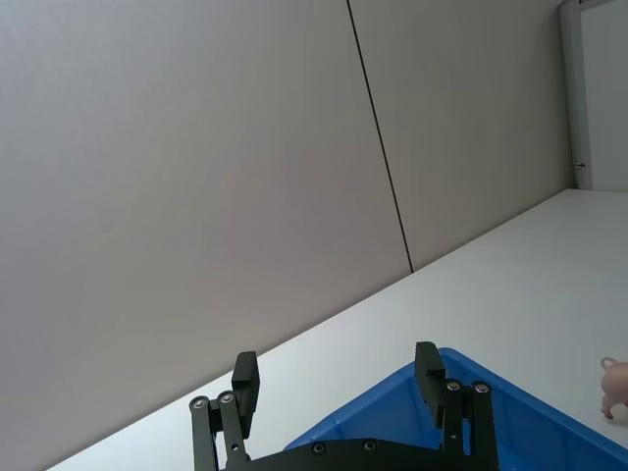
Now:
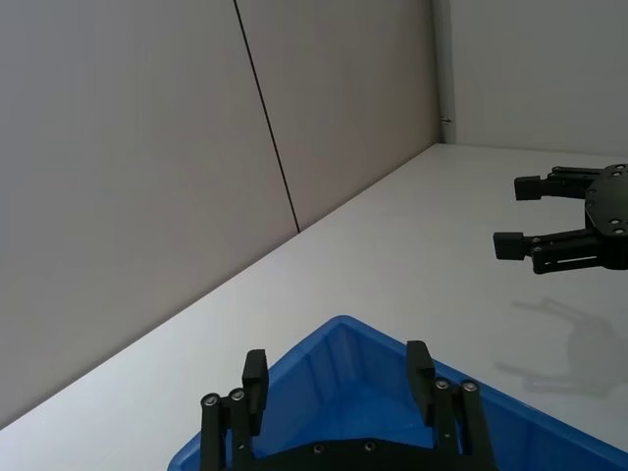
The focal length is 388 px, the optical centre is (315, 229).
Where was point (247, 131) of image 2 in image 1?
[368, 177]
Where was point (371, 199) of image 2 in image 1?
[489, 244]
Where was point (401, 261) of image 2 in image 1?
[518, 307]
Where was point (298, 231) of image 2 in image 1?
[412, 270]
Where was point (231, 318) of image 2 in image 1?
[342, 345]
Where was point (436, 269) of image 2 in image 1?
[557, 318]
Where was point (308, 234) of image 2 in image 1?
[422, 274]
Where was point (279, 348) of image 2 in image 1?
[384, 377]
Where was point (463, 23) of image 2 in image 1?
[599, 64]
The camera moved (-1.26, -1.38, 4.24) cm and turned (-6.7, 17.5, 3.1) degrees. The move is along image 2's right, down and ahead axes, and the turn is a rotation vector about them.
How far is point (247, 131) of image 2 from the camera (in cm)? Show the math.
Same point in image 1: (368, 177)
Lens distortion: small
Without the rotation = (368, 177) rotated by (6.7, -17.5, -3.1) degrees = (244, 129)
Shift in x = 244 − 247 = -3 px, too small to triangulate
Depth ≈ 53.0 cm
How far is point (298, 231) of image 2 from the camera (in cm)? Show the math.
Same point in image 1: (412, 270)
Lens distortion: small
Without the rotation = (412, 270) rotated by (6.7, -17.5, -3.1) degrees = (292, 222)
Shift in y = 222 − 231 = -9 px, too small to triangulate
Depth ≈ 63.8 cm
